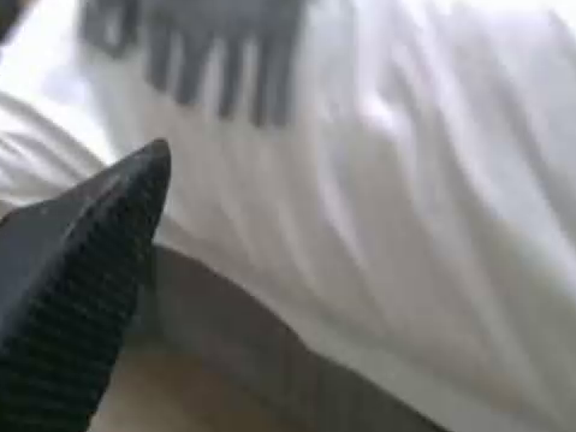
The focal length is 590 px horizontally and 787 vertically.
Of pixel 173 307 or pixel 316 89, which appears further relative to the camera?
pixel 173 307

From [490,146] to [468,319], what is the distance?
0.381 feet

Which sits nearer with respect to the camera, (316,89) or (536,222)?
(536,222)

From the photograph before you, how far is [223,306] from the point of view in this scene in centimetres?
95.3

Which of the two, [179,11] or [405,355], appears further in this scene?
[179,11]

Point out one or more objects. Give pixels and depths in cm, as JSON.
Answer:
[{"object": "white sheet", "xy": [520, 116], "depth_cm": 44.9}]

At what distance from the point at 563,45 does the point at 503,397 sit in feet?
0.76

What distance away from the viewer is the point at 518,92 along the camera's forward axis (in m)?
0.45

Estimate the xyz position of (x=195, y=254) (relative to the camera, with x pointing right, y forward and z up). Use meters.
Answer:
(-0.118, 0.810, -0.036)

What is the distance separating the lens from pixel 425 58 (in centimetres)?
50.8

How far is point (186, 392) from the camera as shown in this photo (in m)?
0.98

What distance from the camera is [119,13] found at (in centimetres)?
83.5

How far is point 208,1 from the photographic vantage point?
0.71 meters

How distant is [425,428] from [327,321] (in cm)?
17.4

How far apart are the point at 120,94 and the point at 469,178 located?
1.738 feet

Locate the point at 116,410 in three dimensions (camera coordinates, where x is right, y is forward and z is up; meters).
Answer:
(-0.251, 0.948, -0.216)

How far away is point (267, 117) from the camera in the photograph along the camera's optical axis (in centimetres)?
63.9

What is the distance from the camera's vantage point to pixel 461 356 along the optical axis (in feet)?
1.70
